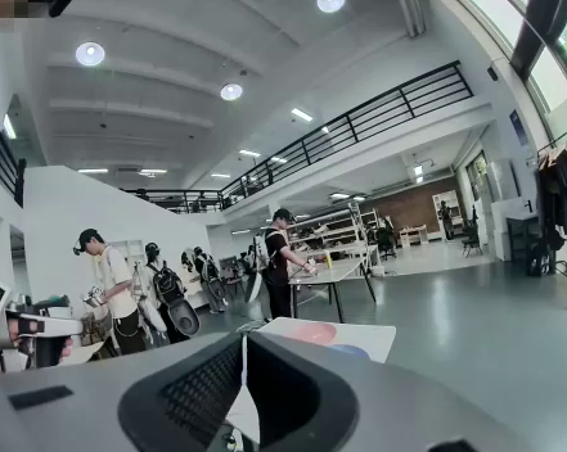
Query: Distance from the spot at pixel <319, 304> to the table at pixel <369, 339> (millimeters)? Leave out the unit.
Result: 2627
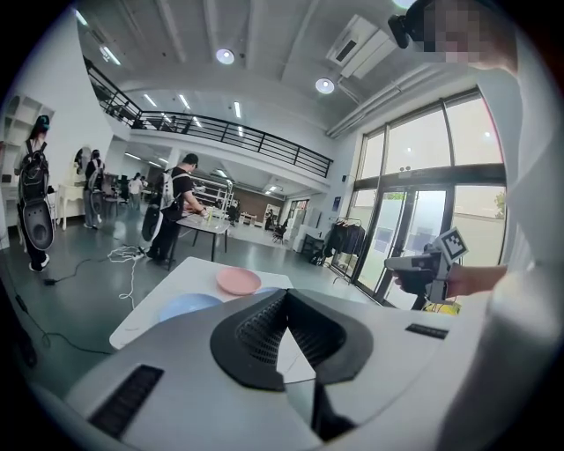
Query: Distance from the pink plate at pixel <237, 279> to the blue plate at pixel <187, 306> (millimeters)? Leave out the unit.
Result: 339
